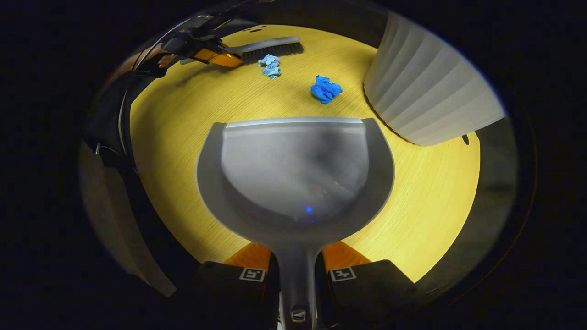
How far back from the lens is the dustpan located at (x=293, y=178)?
6.2 inches

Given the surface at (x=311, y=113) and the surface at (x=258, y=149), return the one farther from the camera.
The surface at (x=311, y=113)

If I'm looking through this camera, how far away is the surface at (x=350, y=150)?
6.3 inches

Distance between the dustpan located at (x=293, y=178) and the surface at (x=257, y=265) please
4.1 inches

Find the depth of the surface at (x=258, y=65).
8.7 inches

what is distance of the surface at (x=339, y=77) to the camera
8.2 inches

